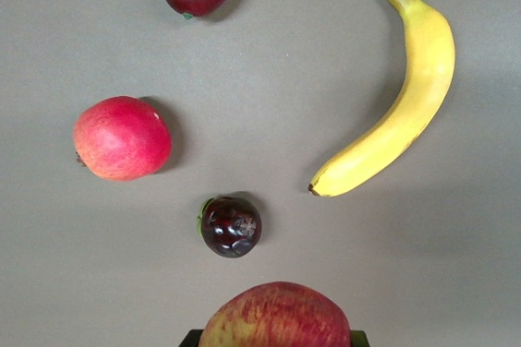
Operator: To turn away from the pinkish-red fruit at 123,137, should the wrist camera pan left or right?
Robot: right
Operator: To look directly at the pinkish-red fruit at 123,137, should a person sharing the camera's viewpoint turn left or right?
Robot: left
